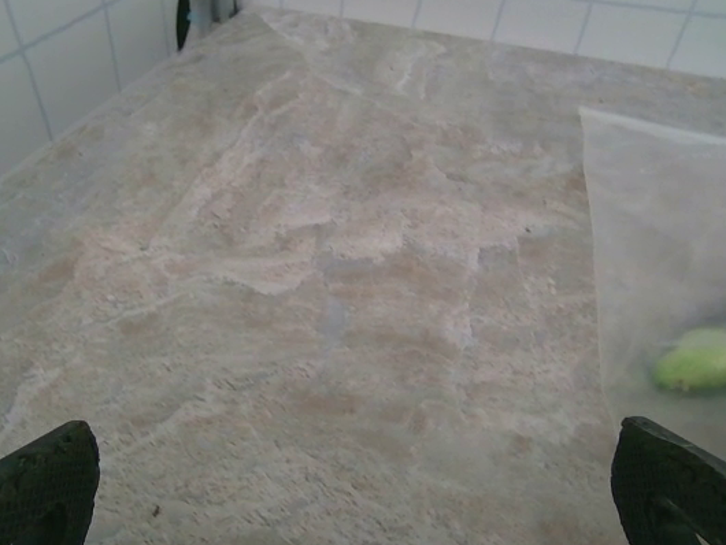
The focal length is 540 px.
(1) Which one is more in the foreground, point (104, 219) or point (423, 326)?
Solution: point (423, 326)
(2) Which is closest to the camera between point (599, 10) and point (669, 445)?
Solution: point (669, 445)
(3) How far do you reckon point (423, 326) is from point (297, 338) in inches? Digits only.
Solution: 1.9
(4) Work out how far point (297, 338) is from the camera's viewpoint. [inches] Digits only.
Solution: 7.8
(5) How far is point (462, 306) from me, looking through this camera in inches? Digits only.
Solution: 8.6
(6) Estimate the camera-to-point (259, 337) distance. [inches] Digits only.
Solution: 7.7
